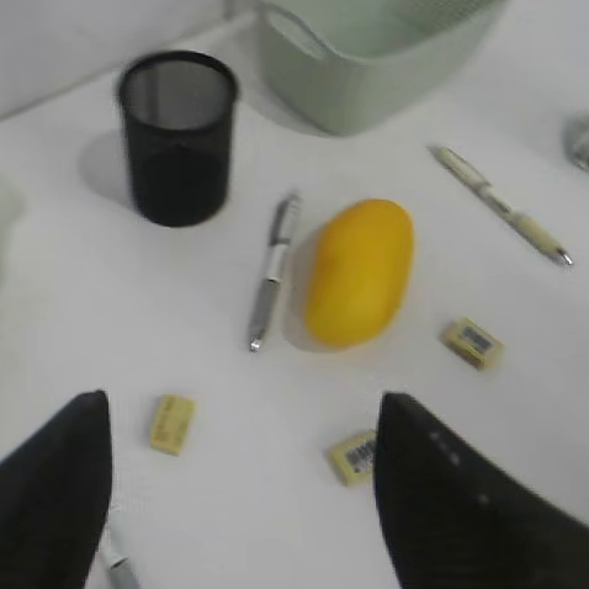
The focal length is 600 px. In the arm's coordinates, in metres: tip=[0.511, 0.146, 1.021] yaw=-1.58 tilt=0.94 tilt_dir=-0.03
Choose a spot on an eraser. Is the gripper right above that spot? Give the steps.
Eraser: pixel (171, 422)
Going straight down, the gripper lands at: (220, 578)
Gap right in the picture ≈ -0.031 m
Gap up in the picture ≈ 0.081 m
Picture right, in the arm's axes = (cos(yaw), sin(yaw)) = (cos(-1.58), sin(-1.58)) = (-0.009, -1.000)
Picture up, in the arm's axes = (-sin(yaw), cos(yaw)) = (1.000, -0.009)
Move = gap right × picture right + gap up × picture up = -0.031 × (-0.009, -1.000) + 0.081 × (1.000, -0.009) = (0.081, 0.030) m
Goal = tip + move = (0.511, 0.146) + (0.081, 0.030) = (0.592, 0.176) m
Length of the move = √(0.081² + 0.030²) = 0.086 m
Lined up (within 0.02 m)? 0.086 ≥ 0.02, so no
